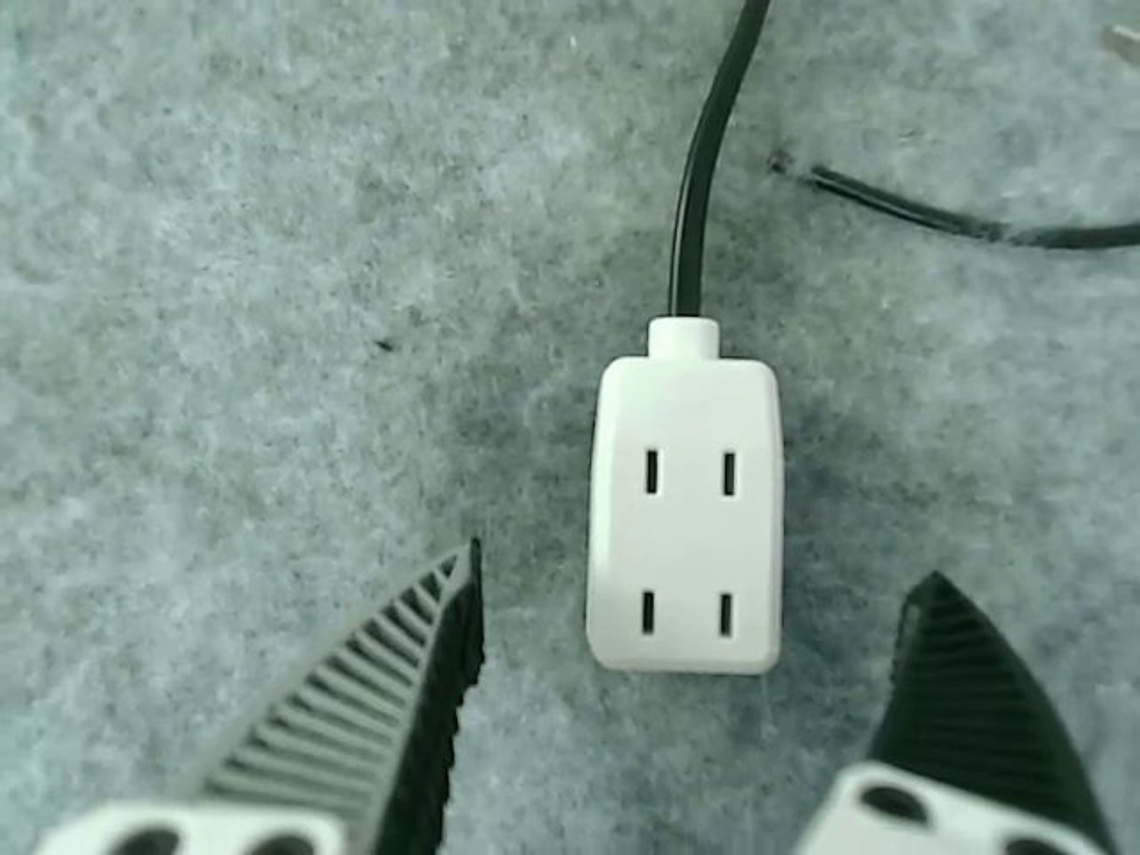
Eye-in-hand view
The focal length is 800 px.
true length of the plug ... 5.2 cm
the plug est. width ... 2.8 cm
